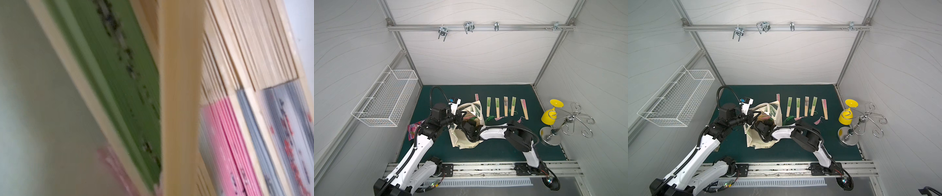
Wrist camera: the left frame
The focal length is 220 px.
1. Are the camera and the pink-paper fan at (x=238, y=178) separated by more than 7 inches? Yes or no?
no
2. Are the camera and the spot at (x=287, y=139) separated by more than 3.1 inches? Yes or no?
yes
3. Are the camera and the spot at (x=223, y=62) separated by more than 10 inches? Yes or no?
no
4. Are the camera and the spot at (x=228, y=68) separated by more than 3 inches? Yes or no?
yes
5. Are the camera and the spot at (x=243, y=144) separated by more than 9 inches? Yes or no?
no
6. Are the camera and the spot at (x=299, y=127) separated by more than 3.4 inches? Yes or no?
yes
